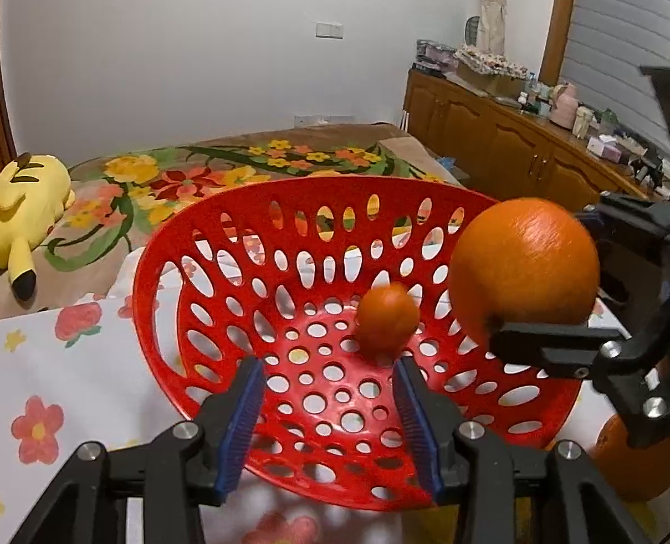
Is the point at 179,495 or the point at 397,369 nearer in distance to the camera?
the point at 179,495

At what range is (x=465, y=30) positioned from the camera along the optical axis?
1808 mm

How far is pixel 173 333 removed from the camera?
23.4 centimetres

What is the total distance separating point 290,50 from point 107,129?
1130 mm

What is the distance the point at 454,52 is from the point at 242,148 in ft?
4.497

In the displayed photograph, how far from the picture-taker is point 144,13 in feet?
3.741

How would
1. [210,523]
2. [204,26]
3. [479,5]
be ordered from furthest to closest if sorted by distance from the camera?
1. [479,5]
2. [204,26]
3. [210,523]

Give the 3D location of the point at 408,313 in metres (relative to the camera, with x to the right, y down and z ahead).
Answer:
(0.049, 0.028, 0.226)

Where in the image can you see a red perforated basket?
[234, 263]

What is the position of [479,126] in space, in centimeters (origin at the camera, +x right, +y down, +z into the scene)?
(74.6, -75.3, 153.7)

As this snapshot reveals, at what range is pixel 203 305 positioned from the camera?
18.3cm

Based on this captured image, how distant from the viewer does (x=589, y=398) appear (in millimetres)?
223

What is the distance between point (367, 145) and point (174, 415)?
1.256 meters

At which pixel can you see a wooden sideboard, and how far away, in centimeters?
[516, 142], 134.1 centimeters

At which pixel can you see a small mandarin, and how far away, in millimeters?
[387, 317], 223 millimeters

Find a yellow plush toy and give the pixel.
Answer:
(15, 208)

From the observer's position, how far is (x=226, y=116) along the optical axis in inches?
68.90

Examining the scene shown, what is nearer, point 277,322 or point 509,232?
point 509,232

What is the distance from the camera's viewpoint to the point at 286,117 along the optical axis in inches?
74.81

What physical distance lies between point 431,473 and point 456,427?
1.5cm

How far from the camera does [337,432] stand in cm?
19.4
